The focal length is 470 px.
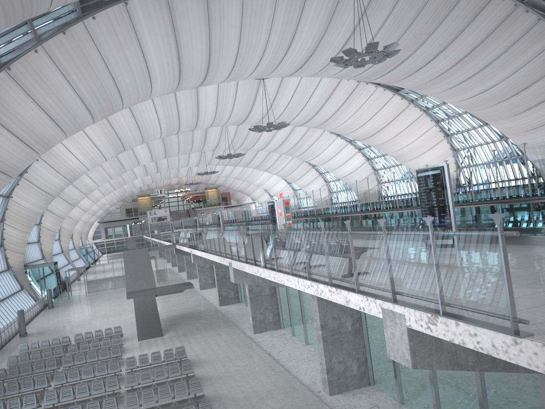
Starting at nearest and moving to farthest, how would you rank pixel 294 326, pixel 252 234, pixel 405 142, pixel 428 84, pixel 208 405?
1. pixel 252 234
2. pixel 208 405
3. pixel 294 326
4. pixel 428 84
5. pixel 405 142

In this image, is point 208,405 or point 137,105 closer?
point 208,405

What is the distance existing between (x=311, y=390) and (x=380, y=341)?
3279 mm

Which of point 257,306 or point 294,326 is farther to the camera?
point 257,306

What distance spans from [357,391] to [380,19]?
80.1ft

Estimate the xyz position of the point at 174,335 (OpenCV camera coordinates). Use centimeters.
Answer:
(-566, 757, 2722)

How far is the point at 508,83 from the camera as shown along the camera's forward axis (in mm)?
37458

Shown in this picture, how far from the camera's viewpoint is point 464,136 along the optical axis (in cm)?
5217

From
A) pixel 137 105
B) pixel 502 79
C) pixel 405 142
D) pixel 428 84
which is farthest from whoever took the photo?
pixel 405 142

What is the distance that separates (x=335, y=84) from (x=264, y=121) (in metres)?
9.97

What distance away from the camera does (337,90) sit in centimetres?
4935

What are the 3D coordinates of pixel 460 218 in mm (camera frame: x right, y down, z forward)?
(1802, 130, 4532)

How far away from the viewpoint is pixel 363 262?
21.5 ft

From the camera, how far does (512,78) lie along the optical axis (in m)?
36.9

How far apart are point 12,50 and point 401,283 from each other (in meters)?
24.0

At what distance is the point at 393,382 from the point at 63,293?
1716 inches

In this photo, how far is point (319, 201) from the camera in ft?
77.8

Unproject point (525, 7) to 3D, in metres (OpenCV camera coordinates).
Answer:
(16.98, -13.22, 31.73)

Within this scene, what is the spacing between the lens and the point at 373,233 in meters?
6.17

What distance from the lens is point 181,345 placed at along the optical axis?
24852 mm

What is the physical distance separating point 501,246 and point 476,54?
35675mm

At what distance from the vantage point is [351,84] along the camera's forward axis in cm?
4887

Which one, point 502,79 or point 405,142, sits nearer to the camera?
point 502,79
